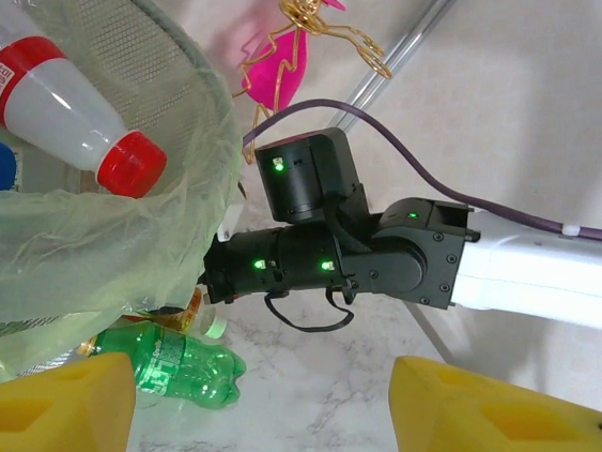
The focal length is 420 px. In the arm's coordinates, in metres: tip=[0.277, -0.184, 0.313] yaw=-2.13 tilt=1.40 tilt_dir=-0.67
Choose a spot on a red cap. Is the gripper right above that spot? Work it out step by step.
Red cap: at (133, 165)
Spot straight below the gripper: below the picture
Offset right in the picture: about -0.044 m
Offset up in the picture: about 0.113 m
Picture right, in the arm's axes = (cos(yaw), sin(yaw)) = (cos(-2.13), sin(-2.13)) = (-0.531, -0.848)
Picture up, in the arm's axes = (-sin(yaw), cos(yaw)) = (0.848, -0.531)
Move = offset right * picture right + offset up * picture up = -0.044 * (-0.531, -0.848) + 0.113 * (0.848, -0.531) = (0.119, -0.023) m
New position = tip + move = (0.277, -0.184) + (0.119, -0.023) = (0.396, -0.207) m
Length of the move = sqrt(0.119^2 + (-0.023)^2) = 0.121 m
Lined up (within 0.02 m)? 0.121 >= 0.02, so no
